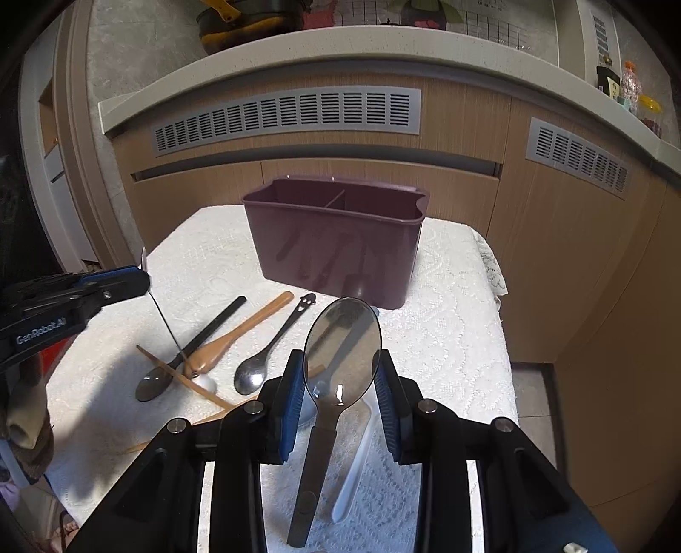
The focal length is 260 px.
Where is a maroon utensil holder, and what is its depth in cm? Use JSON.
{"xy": [334, 237], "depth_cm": 24.0}
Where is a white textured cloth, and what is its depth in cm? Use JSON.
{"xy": [443, 340], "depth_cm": 24.0}
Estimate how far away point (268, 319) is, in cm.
27.0
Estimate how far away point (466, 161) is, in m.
0.370
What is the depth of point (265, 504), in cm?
13.2
